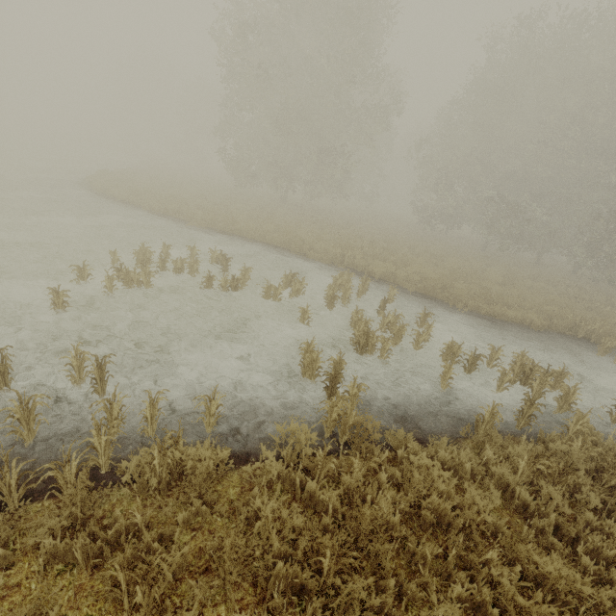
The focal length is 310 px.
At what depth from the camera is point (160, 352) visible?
20.8 ft

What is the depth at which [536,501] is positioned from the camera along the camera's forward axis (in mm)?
4250

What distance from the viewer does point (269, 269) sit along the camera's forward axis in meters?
12.4

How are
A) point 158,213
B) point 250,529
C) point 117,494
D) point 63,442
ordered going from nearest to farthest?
point 117,494, point 250,529, point 63,442, point 158,213

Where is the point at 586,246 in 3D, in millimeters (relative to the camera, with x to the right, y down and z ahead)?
(18475, -4052, 20422)

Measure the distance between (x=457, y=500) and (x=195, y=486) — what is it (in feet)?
10.8

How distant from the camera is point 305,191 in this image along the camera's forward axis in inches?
1123

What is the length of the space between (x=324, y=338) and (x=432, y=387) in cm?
289

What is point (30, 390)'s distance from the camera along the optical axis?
15.6 ft

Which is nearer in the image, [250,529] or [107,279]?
[250,529]

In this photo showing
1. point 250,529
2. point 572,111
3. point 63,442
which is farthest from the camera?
point 572,111

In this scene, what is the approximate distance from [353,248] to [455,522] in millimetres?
12984

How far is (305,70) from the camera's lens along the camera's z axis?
73.0 feet

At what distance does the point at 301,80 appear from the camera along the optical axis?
24047 millimetres

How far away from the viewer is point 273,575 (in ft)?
9.53

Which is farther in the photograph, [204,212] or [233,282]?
[204,212]

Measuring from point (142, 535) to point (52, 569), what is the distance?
83 centimetres

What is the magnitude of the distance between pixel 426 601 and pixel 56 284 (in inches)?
397

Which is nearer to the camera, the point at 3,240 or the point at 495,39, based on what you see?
the point at 3,240

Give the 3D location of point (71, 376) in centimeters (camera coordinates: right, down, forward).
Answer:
(-376, 110, 491)

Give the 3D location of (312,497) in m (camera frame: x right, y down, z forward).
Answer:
(0.05, 2.34, 3.82)

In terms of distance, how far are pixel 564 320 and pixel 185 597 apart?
14858mm
